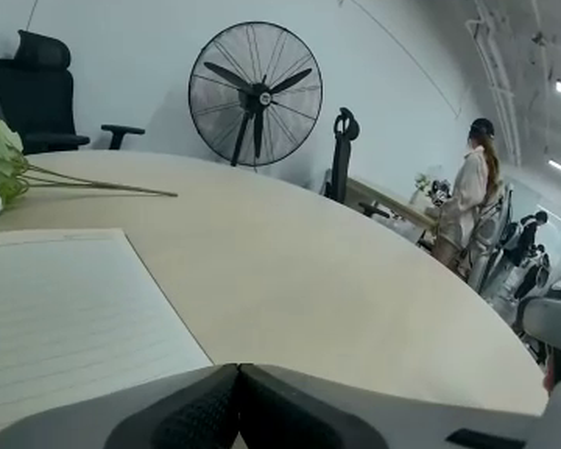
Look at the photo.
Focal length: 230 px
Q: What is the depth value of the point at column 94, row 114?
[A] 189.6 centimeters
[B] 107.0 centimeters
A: [B]
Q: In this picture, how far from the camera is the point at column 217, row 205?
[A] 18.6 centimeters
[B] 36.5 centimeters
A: [B]
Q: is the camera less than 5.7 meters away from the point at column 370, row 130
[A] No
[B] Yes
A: [B]
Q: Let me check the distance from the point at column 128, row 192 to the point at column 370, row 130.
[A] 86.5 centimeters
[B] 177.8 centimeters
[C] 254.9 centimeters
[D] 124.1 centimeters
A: [C]
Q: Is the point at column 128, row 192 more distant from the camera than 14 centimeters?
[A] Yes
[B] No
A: [A]
